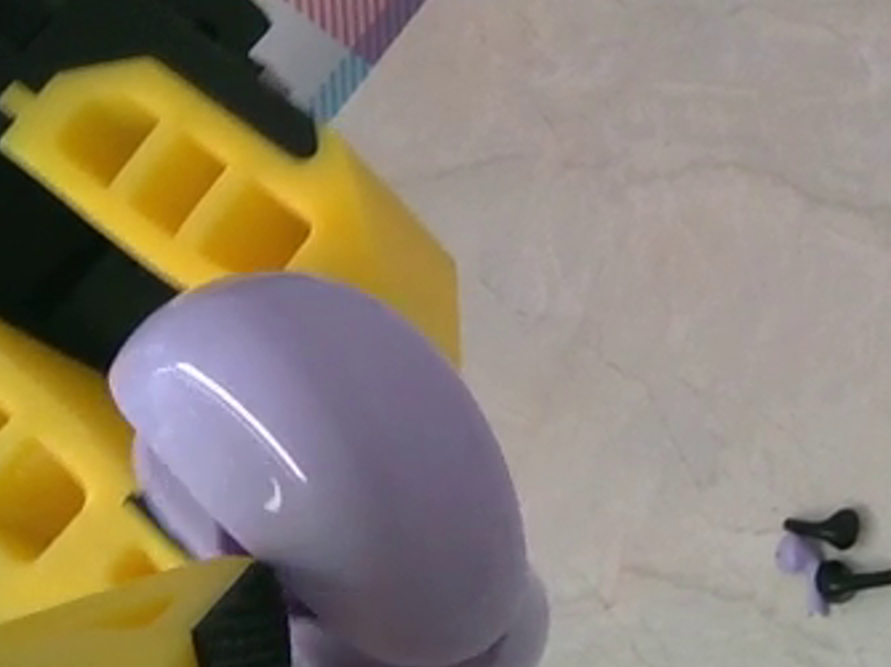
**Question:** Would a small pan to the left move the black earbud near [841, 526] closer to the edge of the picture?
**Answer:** yes

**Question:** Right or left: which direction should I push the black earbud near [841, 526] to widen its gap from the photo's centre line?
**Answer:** right

